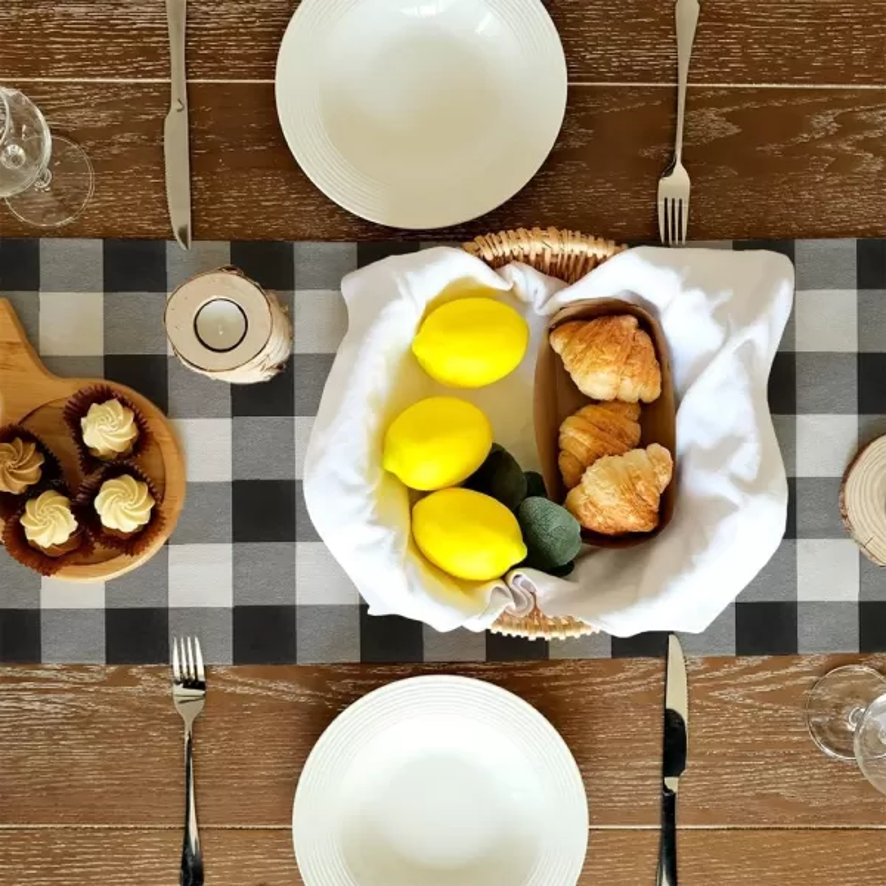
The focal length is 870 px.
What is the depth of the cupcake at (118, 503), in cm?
75.2
